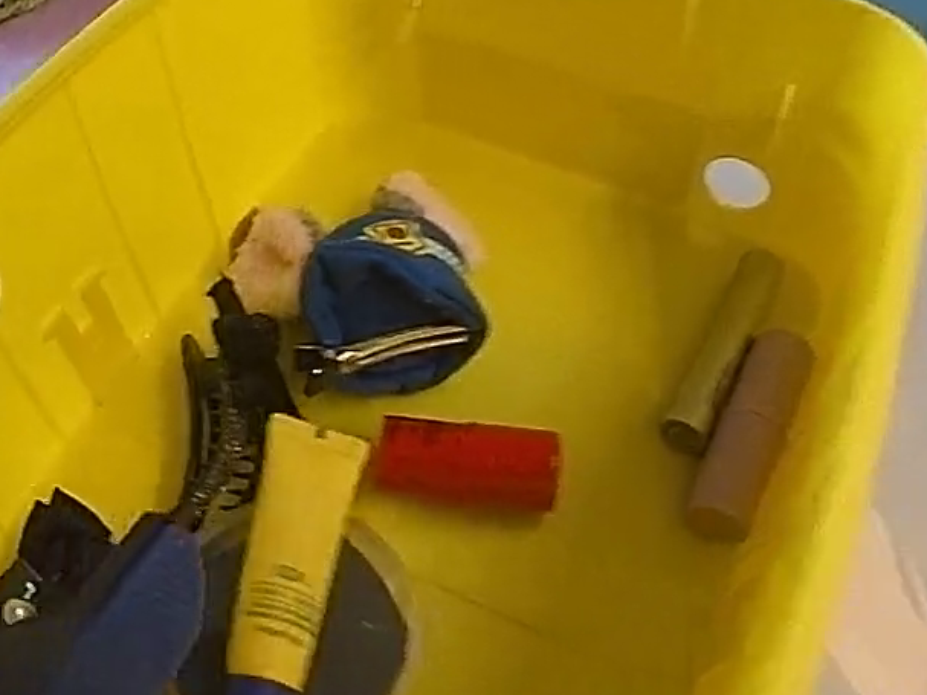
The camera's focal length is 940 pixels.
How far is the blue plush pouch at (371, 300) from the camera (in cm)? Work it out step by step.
True span ~ 5.6 cm
Endpoints: (299, 295), (482, 310)
Span in pixels = sqrt((482 - 299)**2 + (310 - 295)**2) = 184 px
Distance from the camera = focal length * true span / span in pixels = 940 * 5.6 / 184 = 28.6 cm
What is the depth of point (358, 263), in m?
0.264
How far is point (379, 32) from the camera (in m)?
0.361
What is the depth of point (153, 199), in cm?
29.4
